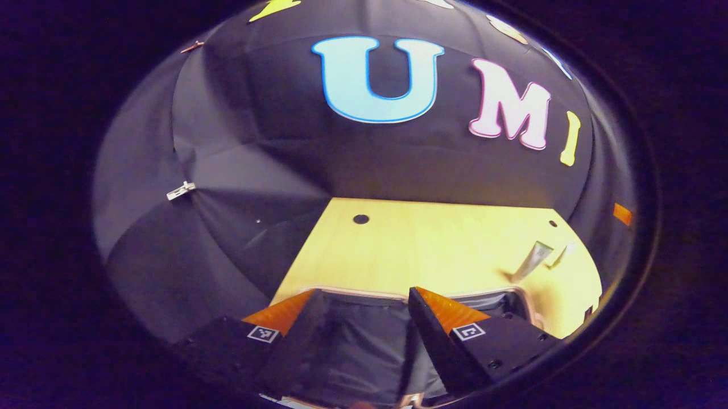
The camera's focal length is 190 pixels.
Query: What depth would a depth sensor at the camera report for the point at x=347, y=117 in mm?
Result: 427
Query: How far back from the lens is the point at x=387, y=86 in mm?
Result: 353
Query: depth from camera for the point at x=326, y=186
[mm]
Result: 636
